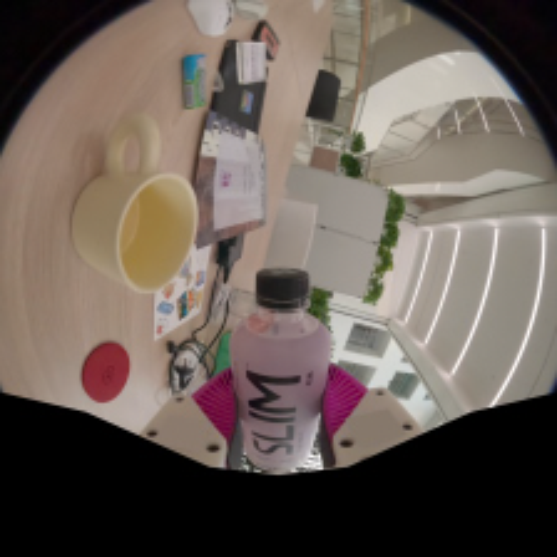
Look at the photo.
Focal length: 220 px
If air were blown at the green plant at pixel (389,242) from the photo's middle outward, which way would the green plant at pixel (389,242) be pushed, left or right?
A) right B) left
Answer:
A) right
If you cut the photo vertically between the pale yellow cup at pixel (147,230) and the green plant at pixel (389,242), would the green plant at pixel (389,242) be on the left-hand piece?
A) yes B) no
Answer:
B) no
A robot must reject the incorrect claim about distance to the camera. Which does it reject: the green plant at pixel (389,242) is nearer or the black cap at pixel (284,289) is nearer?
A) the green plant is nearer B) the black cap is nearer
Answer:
A) the green plant is nearer
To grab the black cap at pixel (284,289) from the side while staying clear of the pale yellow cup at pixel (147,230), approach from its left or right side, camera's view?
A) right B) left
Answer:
A) right
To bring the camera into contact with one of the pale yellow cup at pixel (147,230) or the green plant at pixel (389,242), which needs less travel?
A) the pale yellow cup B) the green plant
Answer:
A) the pale yellow cup
